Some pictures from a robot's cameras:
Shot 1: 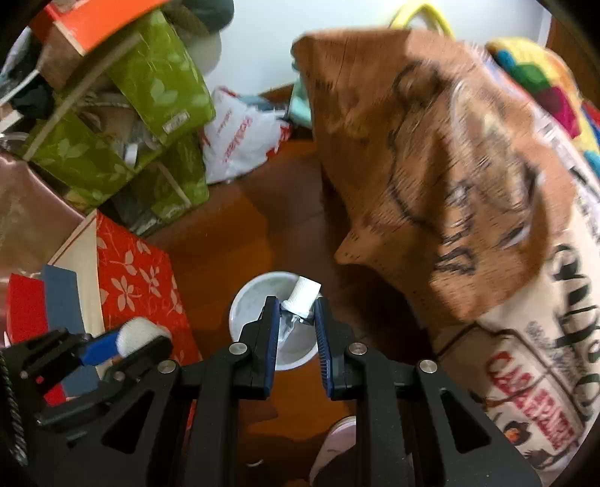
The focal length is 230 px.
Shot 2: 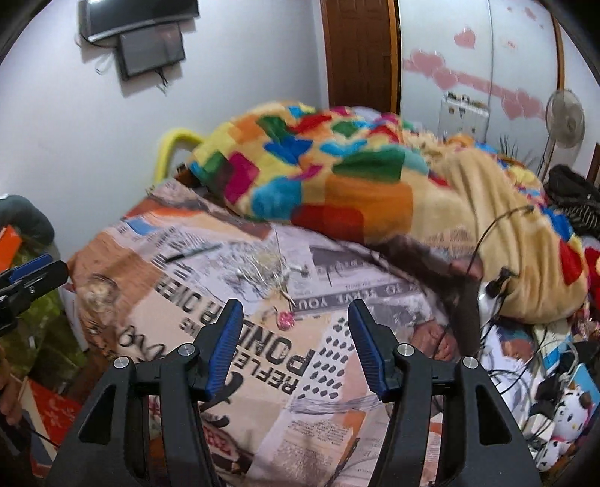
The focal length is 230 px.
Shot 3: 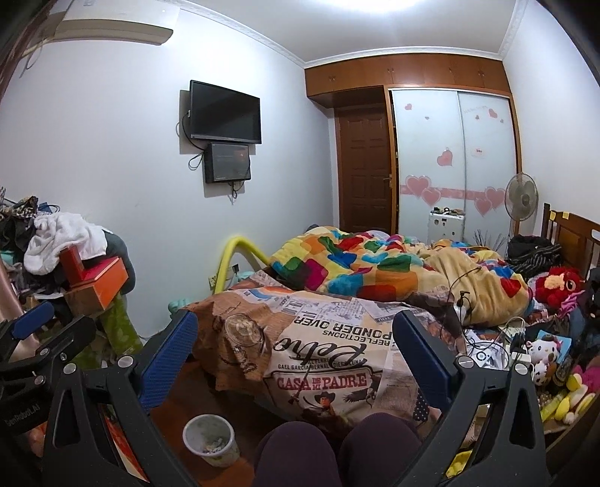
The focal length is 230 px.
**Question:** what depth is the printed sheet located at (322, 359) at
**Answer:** 23.3 in

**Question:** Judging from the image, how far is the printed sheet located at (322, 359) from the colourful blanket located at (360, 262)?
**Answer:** 26.0 in

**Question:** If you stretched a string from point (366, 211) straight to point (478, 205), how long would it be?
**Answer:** 64.3 in

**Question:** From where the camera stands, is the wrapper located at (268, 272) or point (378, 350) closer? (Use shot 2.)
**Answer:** point (378, 350)

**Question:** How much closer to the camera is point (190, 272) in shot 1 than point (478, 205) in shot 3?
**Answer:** 46.1 in

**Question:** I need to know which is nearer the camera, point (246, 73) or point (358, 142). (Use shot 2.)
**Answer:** point (358, 142)

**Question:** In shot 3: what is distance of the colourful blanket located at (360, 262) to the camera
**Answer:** 45.3 in

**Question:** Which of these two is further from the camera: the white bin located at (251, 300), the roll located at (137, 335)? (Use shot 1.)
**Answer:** the white bin

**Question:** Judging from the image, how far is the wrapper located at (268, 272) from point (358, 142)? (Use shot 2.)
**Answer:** 20.0 in

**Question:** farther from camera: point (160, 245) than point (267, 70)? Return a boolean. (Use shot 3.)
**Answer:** false

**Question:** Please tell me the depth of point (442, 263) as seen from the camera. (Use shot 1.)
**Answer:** 7.7 in

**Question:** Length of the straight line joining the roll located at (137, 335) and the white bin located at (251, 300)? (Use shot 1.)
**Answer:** 13.9 in

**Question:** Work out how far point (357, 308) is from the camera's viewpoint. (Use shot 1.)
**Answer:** 22.2 in

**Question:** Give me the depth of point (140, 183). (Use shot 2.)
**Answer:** 43.7 in

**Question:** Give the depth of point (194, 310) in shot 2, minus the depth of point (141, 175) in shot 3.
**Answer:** -28.9 in

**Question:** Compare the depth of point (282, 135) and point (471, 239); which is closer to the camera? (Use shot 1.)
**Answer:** point (471, 239)

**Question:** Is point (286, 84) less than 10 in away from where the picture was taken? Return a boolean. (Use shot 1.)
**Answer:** false

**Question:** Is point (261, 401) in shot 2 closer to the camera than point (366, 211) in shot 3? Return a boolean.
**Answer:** true

